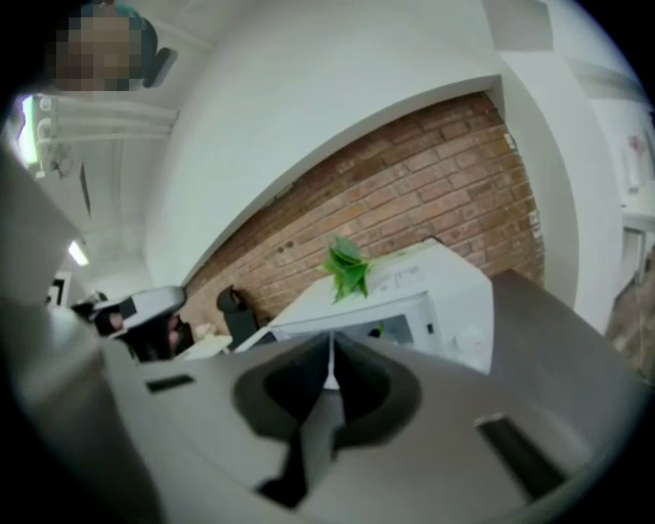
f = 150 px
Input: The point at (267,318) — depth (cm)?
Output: 94.9 cm
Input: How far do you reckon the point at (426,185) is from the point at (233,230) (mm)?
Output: 938 mm
